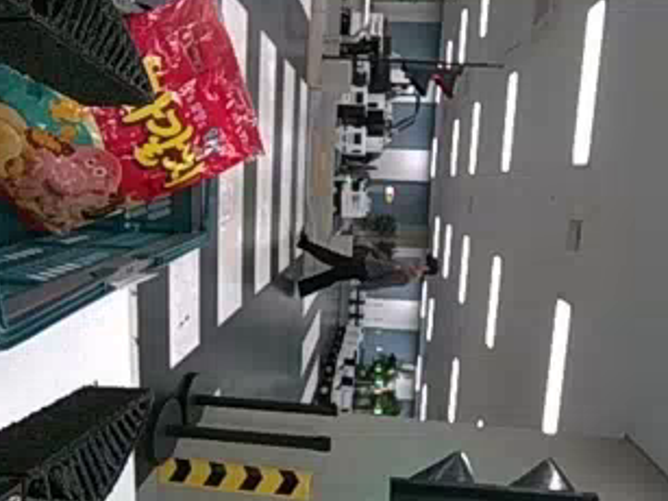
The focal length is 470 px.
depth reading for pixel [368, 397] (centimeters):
1059
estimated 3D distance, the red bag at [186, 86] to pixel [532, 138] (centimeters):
553
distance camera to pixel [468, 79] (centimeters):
915
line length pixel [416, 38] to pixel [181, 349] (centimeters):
1229
